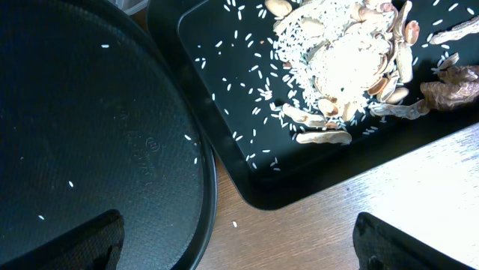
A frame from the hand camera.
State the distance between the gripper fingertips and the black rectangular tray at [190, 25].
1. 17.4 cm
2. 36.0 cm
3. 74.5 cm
1.
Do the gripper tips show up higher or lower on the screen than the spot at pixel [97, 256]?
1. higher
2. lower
1.
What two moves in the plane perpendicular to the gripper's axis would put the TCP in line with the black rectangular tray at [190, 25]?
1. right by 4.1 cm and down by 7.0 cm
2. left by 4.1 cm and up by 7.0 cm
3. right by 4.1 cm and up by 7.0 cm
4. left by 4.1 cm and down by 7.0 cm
2.
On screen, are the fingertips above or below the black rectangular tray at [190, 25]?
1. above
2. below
2.
